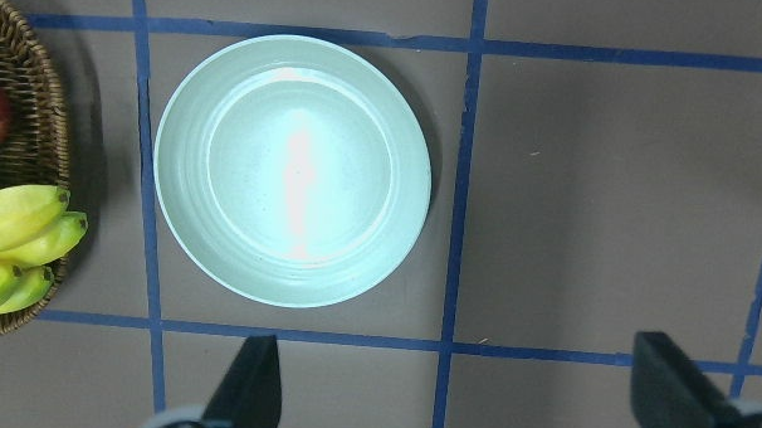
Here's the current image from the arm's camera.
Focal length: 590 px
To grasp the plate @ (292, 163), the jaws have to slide left.
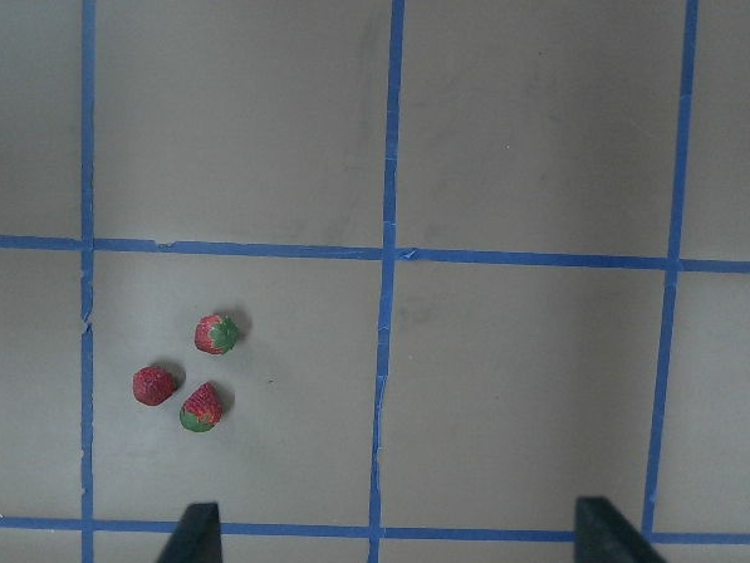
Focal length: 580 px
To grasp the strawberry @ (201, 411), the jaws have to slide left.
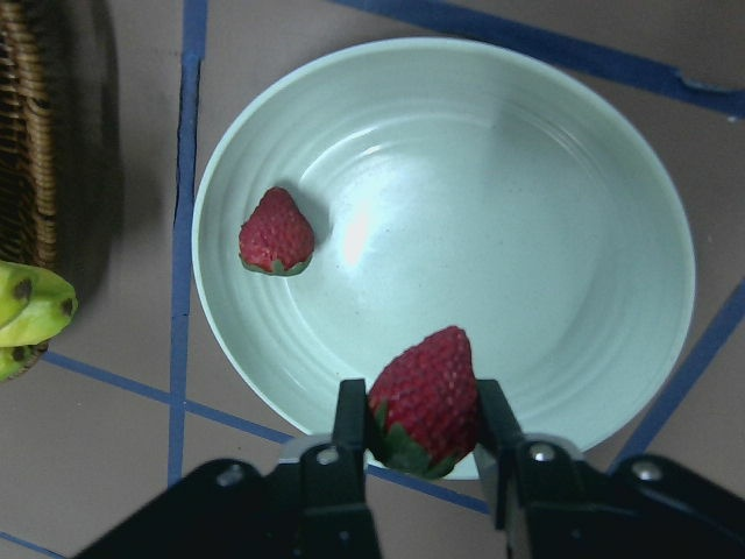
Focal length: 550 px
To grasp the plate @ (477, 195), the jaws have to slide right.
